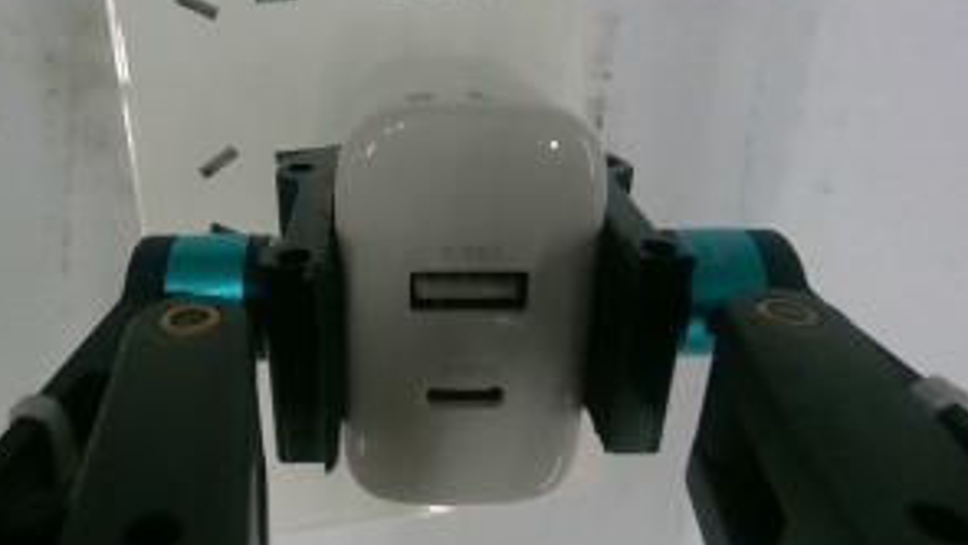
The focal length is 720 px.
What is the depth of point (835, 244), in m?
0.178
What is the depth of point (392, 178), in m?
0.087
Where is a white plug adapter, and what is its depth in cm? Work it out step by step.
Location: (470, 198)
Edge pixels: (346, 282), (592, 282)
Size in the image = 592 - 346 = 246 px
True size ≈ 3.1 cm
Distance from the camera = focal length · true size / size in the image = 720 · 3.1 / 246 = 9.1 cm
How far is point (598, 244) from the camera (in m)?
0.090
